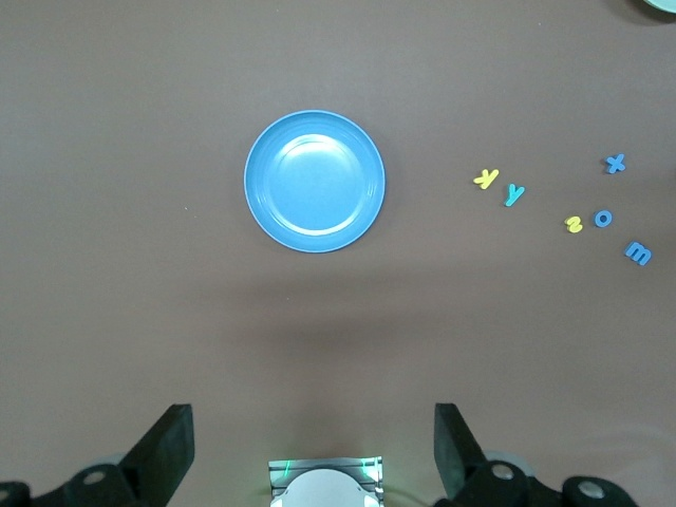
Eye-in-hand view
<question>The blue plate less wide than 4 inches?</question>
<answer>No</answer>
